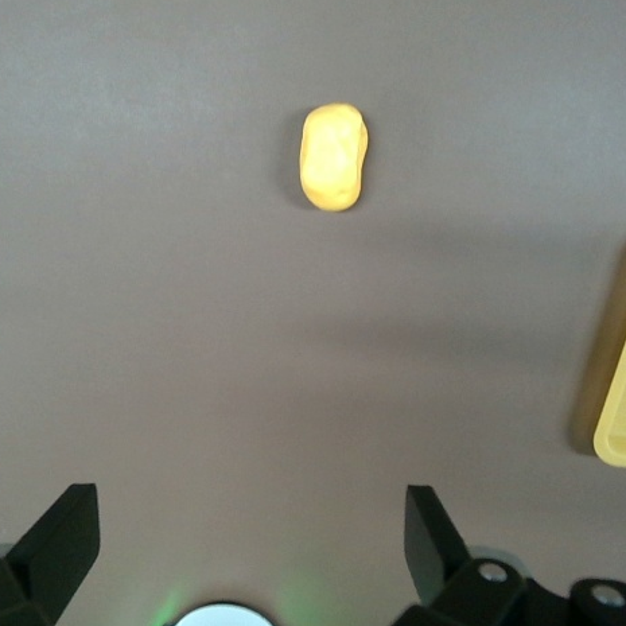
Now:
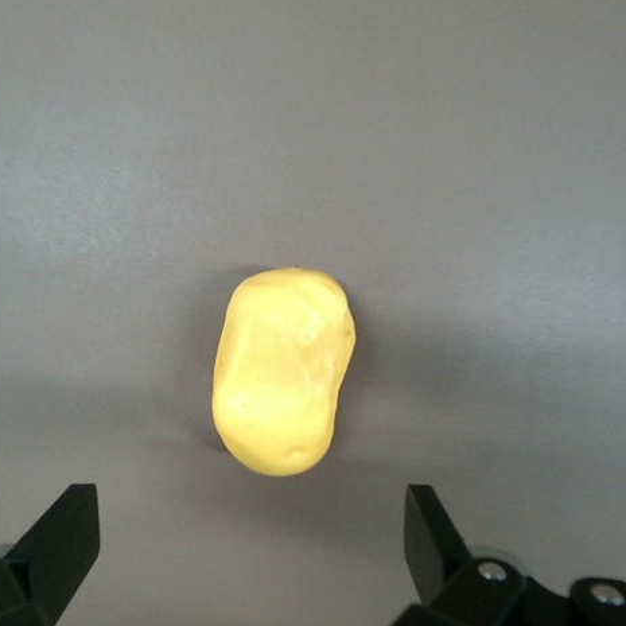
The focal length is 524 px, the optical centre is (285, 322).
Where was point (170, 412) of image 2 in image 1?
[277, 189]
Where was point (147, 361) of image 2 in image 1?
[263, 164]
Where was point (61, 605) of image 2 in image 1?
on the gripper
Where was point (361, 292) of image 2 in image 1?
[369, 114]
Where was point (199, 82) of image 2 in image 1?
[275, 6]
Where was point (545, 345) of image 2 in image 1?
[471, 132]
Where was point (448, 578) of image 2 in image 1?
on the gripper
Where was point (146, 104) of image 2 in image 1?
[248, 23]
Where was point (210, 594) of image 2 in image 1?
[306, 281]
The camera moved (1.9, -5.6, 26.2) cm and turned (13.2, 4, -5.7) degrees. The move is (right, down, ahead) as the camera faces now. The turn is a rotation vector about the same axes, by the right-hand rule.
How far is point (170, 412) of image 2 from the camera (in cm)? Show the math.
Same point in image 1: (277, 189)
Lens distortion: small
Without the rotation = (277, 189) rotated by (-13.2, -4, 5.7) degrees = (248, 310)
Disparity in y = 310 - 412 = -102 px
Pixels from centre = 310 - 322 = -12 px
Depth = (focal length × move down - pixels from centre × move ahead) / disparity = (524 × (-5.6) - (-12) × 26.2) / (-102) = (-2934.4 - (-314.4)) / (-102) = -2620 / (-102) = 25.7 cm
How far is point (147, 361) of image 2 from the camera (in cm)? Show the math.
Same point in image 1: (263, 164)
Lens distortion: small
Without the rotation = (263, 164) rotated by (-13.2, -4, 5.7) degrees = (237, 286)
Disparity in x = 237 - 147 = 90 px
Pixels from centre = 237 - 285 = -48 px
Depth = (focal length × move right - pixels from centre × move ahead) / disparity = (524 × 1.9 - (-48) × 26.2) / 90 = (995.6 - (-1257.6)) / 90 = 2253.2 / 90 = 25.0 cm
